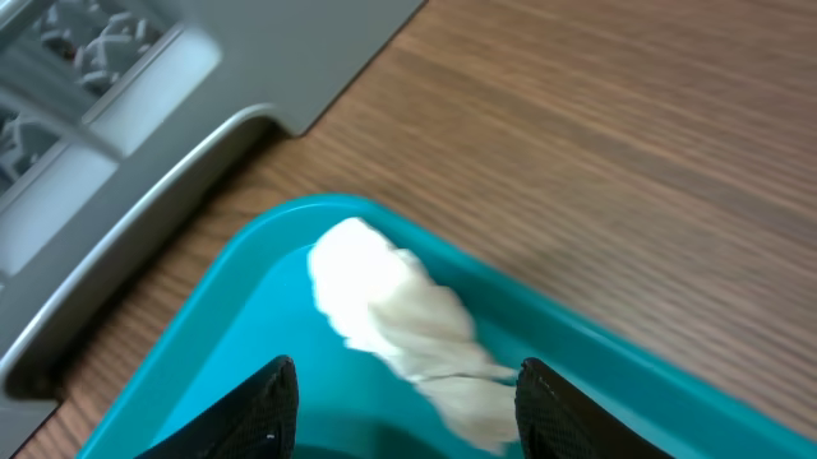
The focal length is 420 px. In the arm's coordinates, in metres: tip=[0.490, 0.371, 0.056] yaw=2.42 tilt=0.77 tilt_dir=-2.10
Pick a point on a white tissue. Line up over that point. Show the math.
White tissue: at (398, 316)
Spot straight below the gripper: (426, 376)
Error right in the picture ≈ -0.008 m
Error up in the picture ≈ 0.018 m
Picture right, in the arm's axes = (cos(yaw), sin(yaw)) = (cos(2.42), sin(2.42)) = (-0.751, 0.661)
Picture up, in the arm's axes = (-sin(yaw), cos(yaw)) = (-0.661, -0.751)
Move = error right × picture right + error up × picture up = -0.008 × (-0.751, 0.661) + 0.018 × (-0.661, -0.751) = (-0.006, -0.019) m
Target = tip + move = (0.490, 0.371) + (-0.006, -0.019) = (0.484, 0.352) m
Distance to move = √((-0.006)² + (-0.019)²) = 0.01992 m
Lined up before moving (within 0.02 m)? 0.01992 < 0.02, so yes
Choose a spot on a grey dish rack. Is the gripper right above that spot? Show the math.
Grey dish rack: at (148, 83)
Spot straight below the gripper: (426, 376)
Error right in the picture ≈ -0.088 m
Error up in the picture ≈ 0.093 m
Picture right, in the arm's axes = (cos(yaw), sin(yaw)) = (cos(2.42), sin(2.42)) = (-0.751, 0.661)
Picture up, in the arm's axes = (-sin(yaw), cos(yaw)) = (-0.661, -0.751)
Move = error right × picture right + error up × picture up = -0.088 × (-0.751, 0.661) + 0.093 × (-0.661, -0.751) = (0.005, -0.128) m
Target = tip + move = (0.490, 0.371) + (0.005, -0.128) = (0.495, 0.243) m
Distance to move = √(0.005² + (-0.128)²) = 0.128 m
Lined up (within 0.02 m)? 0.128 ≥ 0.02, so no
